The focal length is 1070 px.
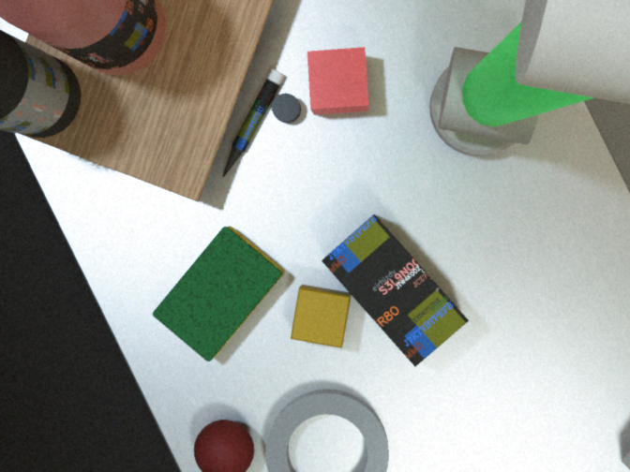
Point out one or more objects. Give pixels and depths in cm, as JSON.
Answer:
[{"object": "sponge", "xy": [217, 292], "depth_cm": 98.9}, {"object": "marker", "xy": [254, 117], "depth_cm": 100.6}, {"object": "ball", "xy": [224, 448], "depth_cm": 97.1}]

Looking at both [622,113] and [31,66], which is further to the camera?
[622,113]

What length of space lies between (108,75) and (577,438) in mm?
552

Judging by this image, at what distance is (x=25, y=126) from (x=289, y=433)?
370 mm

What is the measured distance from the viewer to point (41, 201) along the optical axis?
1.857 meters

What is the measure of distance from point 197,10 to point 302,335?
1.015 feet

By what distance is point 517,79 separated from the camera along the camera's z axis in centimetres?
39.9

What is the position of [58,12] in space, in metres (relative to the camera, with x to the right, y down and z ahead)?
(-0.174, -0.152, 0.720)

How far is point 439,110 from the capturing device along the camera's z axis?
0.976 meters

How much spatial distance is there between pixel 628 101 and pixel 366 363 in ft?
2.167

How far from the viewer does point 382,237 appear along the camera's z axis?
94.1cm

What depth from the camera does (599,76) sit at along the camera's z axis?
0.369 meters

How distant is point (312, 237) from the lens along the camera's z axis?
101.9 centimetres

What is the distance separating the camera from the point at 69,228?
3.382 feet

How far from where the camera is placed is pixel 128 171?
3.169 ft

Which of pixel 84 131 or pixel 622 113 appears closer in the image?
pixel 84 131

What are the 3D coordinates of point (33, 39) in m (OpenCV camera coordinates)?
(-0.257, -0.179, 0.968)

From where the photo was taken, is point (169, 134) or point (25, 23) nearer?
point (25, 23)
